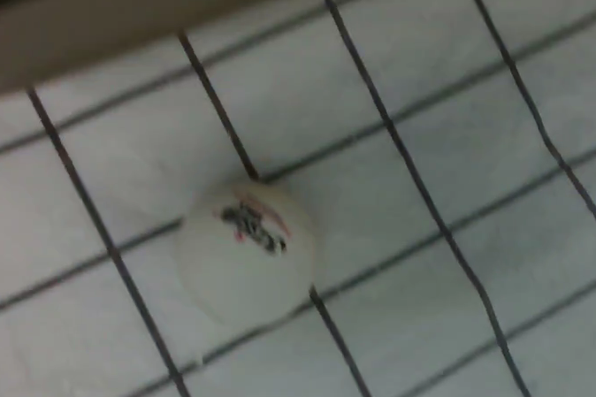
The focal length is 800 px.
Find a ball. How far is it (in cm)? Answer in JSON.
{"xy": [248, 241], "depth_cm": 21.0}
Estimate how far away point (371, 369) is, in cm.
25.2
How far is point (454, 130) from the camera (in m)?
0.270
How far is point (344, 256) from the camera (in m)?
0.255
